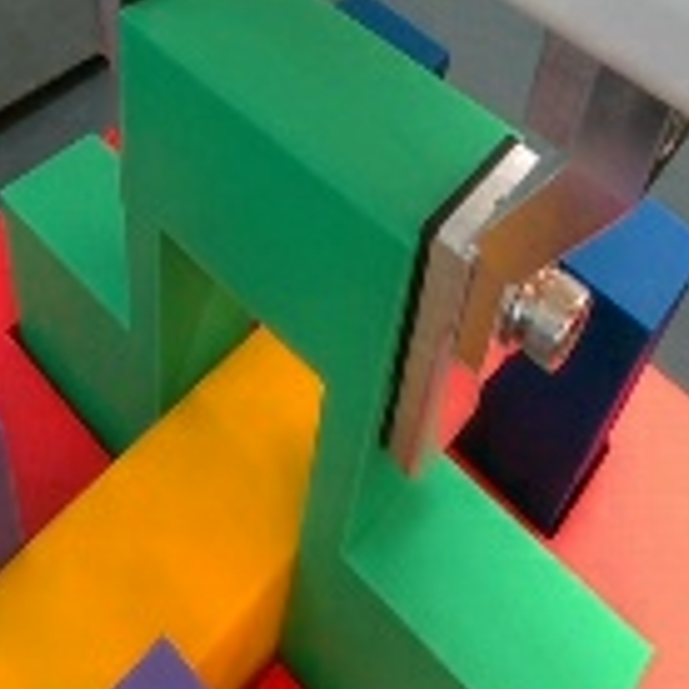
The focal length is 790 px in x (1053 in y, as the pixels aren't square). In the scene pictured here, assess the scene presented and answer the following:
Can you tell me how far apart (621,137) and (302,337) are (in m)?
0.054

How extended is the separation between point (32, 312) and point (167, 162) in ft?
0.272

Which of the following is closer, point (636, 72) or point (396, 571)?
point (636, 72)

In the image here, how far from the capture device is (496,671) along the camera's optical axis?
13.7 cm

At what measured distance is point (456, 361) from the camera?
0.122m

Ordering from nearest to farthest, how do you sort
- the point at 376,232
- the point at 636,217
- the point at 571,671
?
the point at 376,232 < the point at 571,671 < the point at 636,217

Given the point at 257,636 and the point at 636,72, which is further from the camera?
the point at 257,636

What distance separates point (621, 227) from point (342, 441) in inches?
3.24

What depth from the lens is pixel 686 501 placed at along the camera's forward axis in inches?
8.50

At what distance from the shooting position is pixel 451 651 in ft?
0.449

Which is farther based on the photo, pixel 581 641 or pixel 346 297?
pixel 581 641

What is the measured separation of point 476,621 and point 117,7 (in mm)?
102

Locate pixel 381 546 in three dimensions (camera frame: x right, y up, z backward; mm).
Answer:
(7, -29, -147)

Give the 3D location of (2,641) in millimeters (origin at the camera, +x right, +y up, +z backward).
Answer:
(-61, -40, -131)

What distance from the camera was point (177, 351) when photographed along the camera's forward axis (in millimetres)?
169

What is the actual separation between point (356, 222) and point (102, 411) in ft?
0.354

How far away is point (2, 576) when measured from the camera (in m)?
0.137

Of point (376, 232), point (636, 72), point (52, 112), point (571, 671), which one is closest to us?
point (636, 72)

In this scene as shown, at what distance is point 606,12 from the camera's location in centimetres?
7.1

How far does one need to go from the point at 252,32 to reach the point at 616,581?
0.133 m

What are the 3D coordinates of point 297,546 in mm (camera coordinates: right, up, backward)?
(-10, -30, -154)

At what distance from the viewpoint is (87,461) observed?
188 mm

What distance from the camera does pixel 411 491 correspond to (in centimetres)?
15.7
